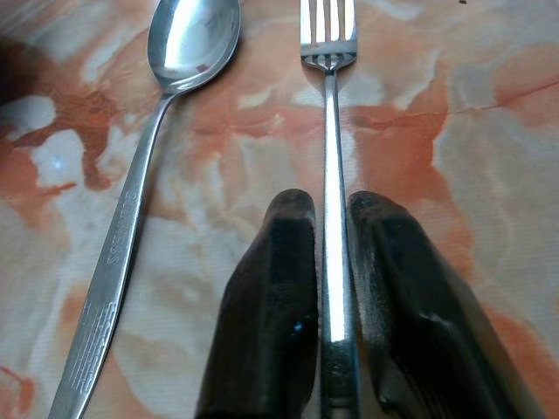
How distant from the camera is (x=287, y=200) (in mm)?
105

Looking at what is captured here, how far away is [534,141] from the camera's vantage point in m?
0.11

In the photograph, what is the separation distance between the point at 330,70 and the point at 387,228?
0.249 feet

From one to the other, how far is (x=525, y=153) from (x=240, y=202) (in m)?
0.09

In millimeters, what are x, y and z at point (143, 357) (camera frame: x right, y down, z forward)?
(-38, 43, 99)

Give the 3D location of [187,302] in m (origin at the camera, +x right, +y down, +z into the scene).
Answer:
(-0.027, 0.029, 0.104)

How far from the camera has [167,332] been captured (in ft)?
0.33

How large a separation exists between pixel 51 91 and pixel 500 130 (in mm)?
179

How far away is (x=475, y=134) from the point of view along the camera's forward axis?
0.375ft

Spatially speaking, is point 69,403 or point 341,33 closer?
point 69,403

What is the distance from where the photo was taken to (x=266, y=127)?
0.13 m

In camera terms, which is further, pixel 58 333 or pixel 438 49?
pixel 438 49

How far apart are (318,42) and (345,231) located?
7.8cm

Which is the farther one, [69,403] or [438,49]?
[438,49]

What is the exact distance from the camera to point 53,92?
15.6 centimetres

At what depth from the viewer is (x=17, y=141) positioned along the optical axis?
146 mm

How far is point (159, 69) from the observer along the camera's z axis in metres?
0.14

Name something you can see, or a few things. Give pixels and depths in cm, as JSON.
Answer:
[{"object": "fork", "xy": [329, 131], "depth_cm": 12.0}]
